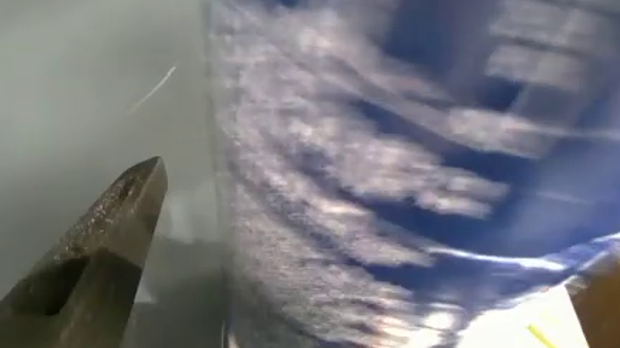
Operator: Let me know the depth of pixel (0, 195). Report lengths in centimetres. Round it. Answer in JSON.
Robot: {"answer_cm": 18}
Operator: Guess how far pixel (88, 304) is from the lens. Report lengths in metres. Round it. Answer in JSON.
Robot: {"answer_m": 0.08}
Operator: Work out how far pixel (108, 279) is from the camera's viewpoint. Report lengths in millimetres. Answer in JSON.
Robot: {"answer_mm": 90}
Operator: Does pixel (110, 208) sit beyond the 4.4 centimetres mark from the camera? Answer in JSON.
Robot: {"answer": true}
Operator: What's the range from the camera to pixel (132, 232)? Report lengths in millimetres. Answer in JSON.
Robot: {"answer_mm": 103}
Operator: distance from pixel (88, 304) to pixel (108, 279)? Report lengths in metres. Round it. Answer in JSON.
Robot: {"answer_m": 0.01}
